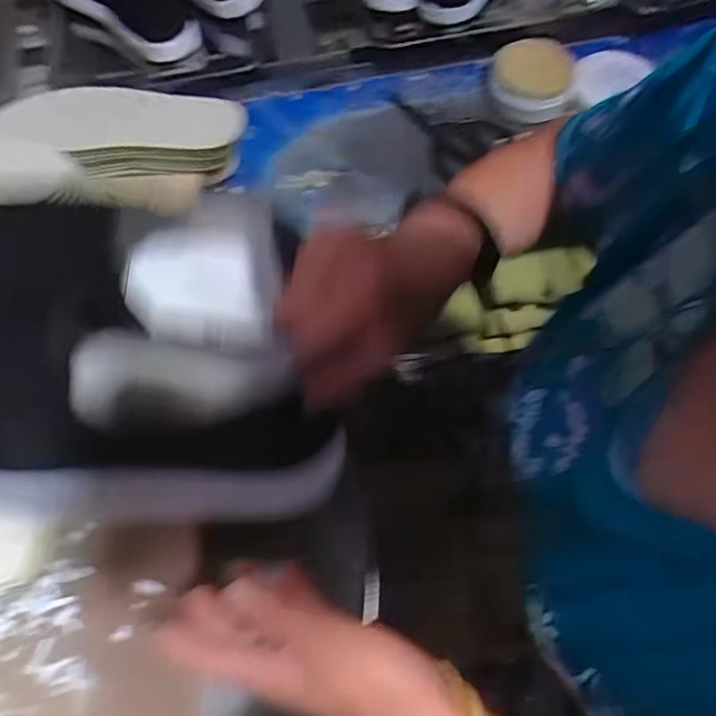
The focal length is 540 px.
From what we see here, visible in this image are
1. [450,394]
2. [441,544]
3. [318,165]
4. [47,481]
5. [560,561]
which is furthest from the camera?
[441,544]

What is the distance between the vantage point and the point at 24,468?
10.67 inches

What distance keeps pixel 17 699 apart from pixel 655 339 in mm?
501

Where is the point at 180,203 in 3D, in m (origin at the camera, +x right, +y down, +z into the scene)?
(-0.208, -0.181, 0.632)

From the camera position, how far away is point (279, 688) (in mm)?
248

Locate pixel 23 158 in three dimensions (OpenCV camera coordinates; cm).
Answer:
(-33.4, -19.9, 53.8)

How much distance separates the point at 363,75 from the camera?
2.290ft

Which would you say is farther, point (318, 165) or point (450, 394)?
point (318, 165)

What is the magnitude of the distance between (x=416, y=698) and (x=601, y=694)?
117mm

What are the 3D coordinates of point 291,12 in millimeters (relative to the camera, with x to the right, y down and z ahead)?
(-90, -470, 734)

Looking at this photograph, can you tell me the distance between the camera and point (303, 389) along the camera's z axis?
0.258 meters

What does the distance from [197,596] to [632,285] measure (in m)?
0.388

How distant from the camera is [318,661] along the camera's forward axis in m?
0.235

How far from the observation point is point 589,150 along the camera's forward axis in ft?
1.121

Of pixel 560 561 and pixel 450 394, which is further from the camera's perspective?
pixel 450 394

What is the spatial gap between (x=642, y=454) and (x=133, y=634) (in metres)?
0.387

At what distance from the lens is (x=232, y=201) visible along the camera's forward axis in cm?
64.7

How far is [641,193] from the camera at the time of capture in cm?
29.9

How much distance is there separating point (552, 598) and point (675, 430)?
4.79 inches

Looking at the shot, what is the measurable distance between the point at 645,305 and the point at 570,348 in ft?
0.208

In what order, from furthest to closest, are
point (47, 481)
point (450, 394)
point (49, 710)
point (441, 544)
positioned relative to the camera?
point (441, 544), point (450, 394), point (49, 710), point (47, 481)

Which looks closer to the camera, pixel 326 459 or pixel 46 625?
pixel 326 459

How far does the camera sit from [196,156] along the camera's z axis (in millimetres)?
582
